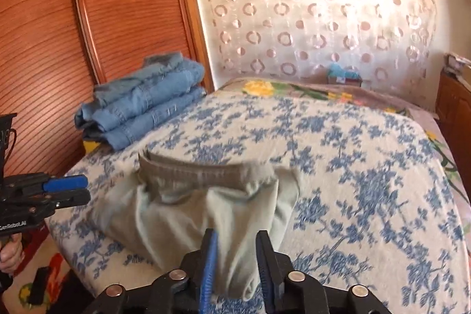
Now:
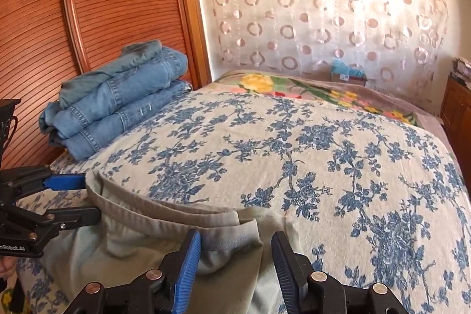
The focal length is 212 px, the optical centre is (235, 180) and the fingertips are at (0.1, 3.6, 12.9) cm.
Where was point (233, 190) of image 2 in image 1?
[253, 159]
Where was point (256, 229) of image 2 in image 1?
[273, 171]
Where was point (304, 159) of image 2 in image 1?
[302, 138]
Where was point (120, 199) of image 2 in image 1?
[168, 164]
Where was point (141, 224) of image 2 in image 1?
[188, 176]
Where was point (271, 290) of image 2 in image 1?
[287, 209]
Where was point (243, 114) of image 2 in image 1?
[253, 111]
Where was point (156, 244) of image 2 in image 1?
[202, 188]
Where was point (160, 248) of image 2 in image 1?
[205, 190]
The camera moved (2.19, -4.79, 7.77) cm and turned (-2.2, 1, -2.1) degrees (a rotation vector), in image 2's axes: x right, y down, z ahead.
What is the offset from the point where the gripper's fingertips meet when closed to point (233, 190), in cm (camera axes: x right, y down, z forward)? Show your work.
Same point in image 1: (253, 159)
Lens distortion: small
Without the rotation = (253, 159) rotated by (2.2, -1, 2.1) degrees = (250, 151)
Parallax in y = 151 − 190 = -39 px
Pixels from centre = 151 − 180 = -29 px
Depth = (focal length × move down − pixels from centre × move ahead) / parallax = (212 × (-4.79) − (-29) × 7.77) / (-39) = (-1015.48 − (-225.33)) / (-39) = -790.15 / (-39) = 20.3 cm
Right of the camera = (x − centre x) × depth / focal length = (233 − 235) × 20.3 / 212 = -0.2 cm
Down from the camera = (y − centre y) × depth / focal length = (190 − 180) × 20.3 / 212 = 1.0 cm
Offset = (right, down, depth) − fingertips = (-0.2, 1.0, 20.3) − (0.1, 3.6, 12.9) = (-0.3, -2.6, 7.4) cm
Is that point where the fingertips would close? no
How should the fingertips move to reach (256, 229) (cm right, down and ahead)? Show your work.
Same point in image 1: (273, 171)
Lens distortion: small
Without the rotation = (273, 171) rotated by (2.2, -1, 2.1) degrees = (270, 164)
Parallax in y = 164 − 229 = -65 px
Pixels from centre = 164 − 180 = -16 px
Depth = (focal length × move down − pixels from centre × move ahead) / parallax = (212 × (-4.79) − (-16) × 7.77) / (-65) = (-1015.48 − (-124.32)) / (-65) = -891.16 / (-65) = 13.7 cm
Right of the camera = (x − centre x) × depth / focal length = (256 − 235) × 13.7 / 212 = 1.4 cm
Down from the camera = (y − centre y) × depth / focal length = (229 − 180) × 13.7 / 212 = 3.2 cm
Offset = (right, down, depth) − fingertips = (1.4, 3.2, 13.7) − (0.1, 3.6, 12.9) = (1.3, -0.4, 0.8) cm
Is that point where the fingertips would close? maybe
